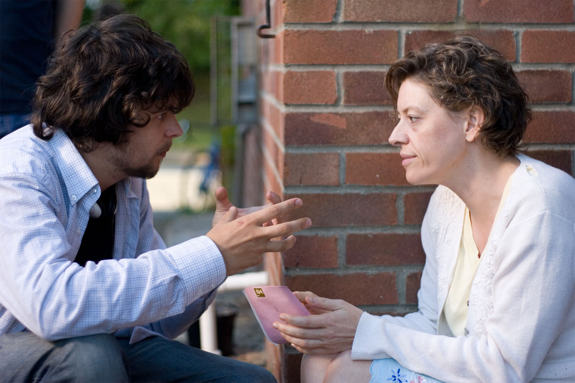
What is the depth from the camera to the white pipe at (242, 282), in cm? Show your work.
Opposite edges: (220, 285), (268, 278)
True span across the view ≈ 30.2 cm
Apparent span = √((268 − 220)² + (285 − 278)²) = 49 px
Focal length ≈ 550 px
Distance = focal length × true span / apparent span = 550 × 30.2 / 49 = 339.0 cm
